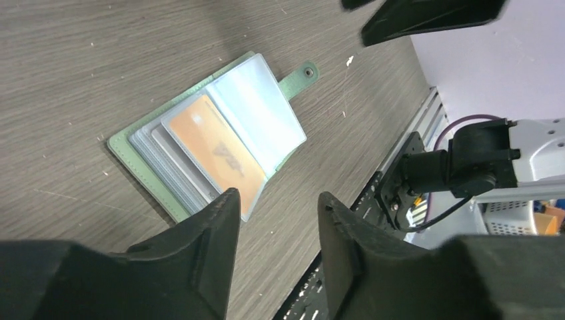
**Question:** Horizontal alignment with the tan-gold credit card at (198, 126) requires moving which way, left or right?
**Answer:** left

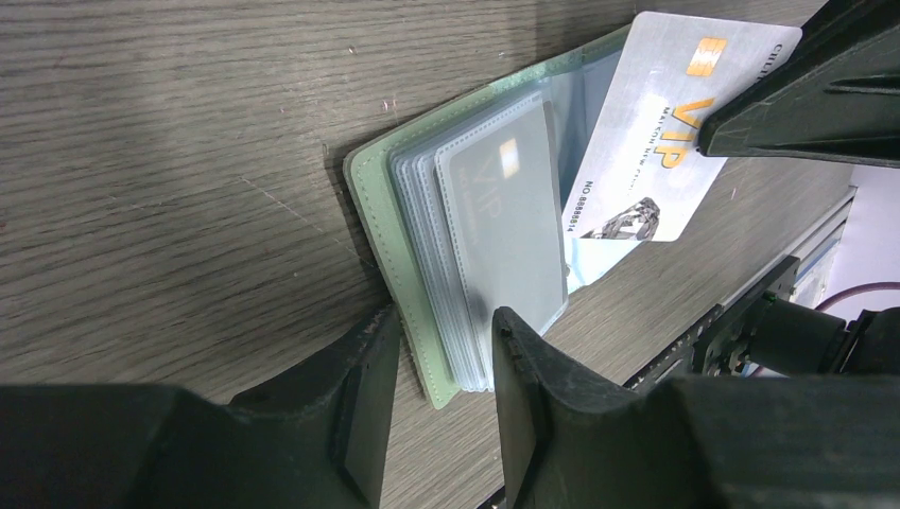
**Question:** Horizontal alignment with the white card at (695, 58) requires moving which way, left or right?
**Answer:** right

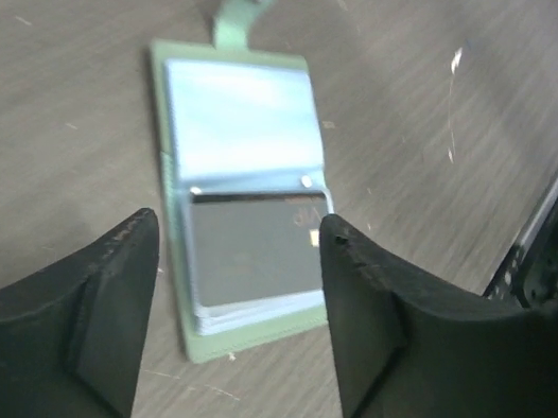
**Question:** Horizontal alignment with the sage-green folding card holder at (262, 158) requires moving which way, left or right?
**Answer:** right

